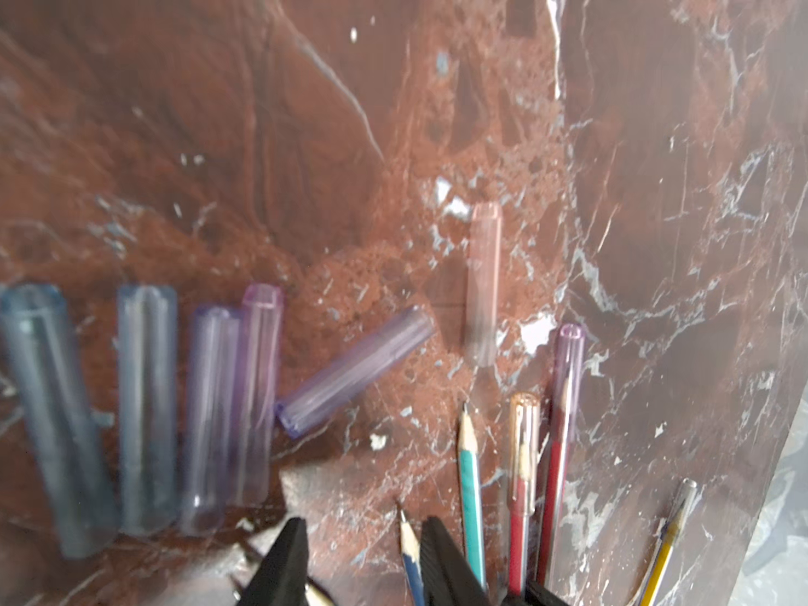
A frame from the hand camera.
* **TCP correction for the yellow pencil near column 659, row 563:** Right: 21.8 cm, down: 17.7 cm
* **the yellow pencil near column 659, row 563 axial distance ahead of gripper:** 10.4 cm
